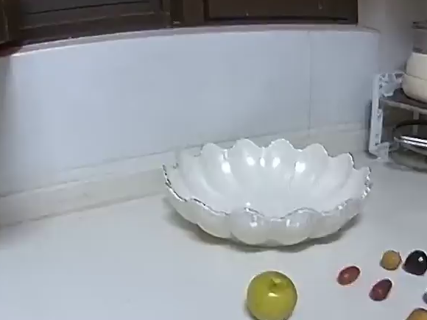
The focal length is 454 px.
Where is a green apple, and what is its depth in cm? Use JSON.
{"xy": [270, 296], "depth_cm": 40.2}
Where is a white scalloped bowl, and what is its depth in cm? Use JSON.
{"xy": [266, 189], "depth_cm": 69.3}
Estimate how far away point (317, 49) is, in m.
0.76
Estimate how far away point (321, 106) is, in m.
0.81
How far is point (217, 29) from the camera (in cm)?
69.5
